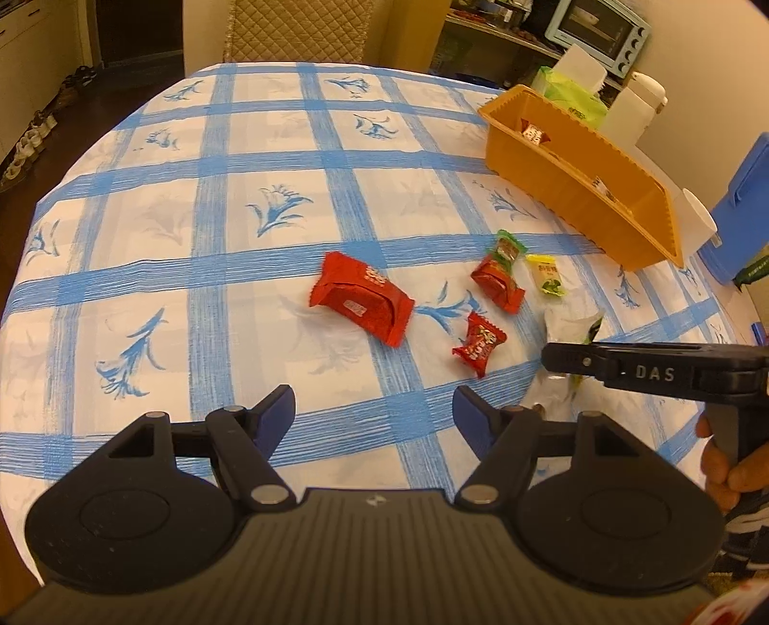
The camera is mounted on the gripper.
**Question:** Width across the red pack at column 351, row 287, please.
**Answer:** 3.5 centimetres

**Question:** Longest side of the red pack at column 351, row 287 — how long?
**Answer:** 6.3 centimetres

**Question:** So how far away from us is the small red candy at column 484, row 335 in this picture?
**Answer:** 22.5 centimetres

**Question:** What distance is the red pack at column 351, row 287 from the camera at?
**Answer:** 21.1 centimetres

